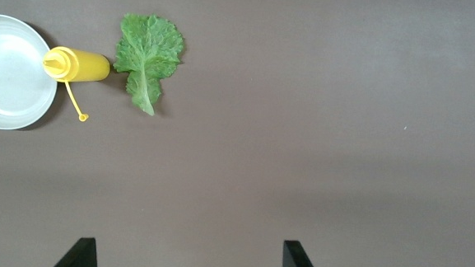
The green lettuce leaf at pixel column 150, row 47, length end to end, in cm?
~15.9cm
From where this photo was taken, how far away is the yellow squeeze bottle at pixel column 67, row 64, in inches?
~16.7in
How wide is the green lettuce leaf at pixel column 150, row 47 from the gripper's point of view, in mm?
~105mm
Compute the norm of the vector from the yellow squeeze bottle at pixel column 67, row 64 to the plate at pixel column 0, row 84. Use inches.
~9.6in
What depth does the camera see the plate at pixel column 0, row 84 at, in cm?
~57.4cm
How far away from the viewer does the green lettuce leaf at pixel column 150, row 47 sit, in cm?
~54.7cm
